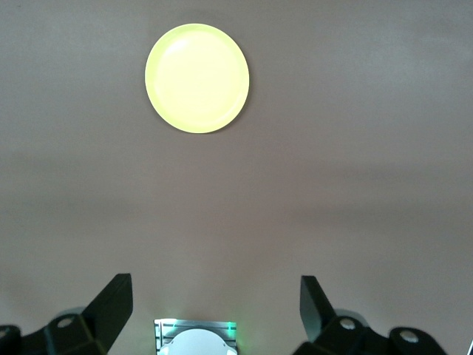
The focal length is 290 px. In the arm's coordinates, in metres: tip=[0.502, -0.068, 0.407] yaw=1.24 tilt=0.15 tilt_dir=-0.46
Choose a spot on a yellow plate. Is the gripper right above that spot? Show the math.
Yellow plate: at (196, 72)
Where the gripper would land: (234, 154)
Error right in the picture ~ -0.067 m
Error up in the picture ~ 0.152 m
Picture right, in the arm's axes = (cos(yaw), sin(yaw)) = (cos(1.24), sin(1.24)) = (0.325, 0.946)
Picture up, in the arm's axes = (-sin(yaw), cos(yaw)) = (-0.946, 0.325)
Move = error right * picture right + error up * picture up = -0.067 * (0.325, 0.946) + 0.152 * (-0.946, 0.325) = (-0.166, -0.014) m
New position = tip + move = (0.502, -0.068) + (-0.166, -0.014) = (0.336, -0.082) m
Length of the move = sqrt((-0.166)**2 + (-0.014)**2) = 0.167 m
Lined up (within 0.02 m)? 0.167 >= 0.02, so no
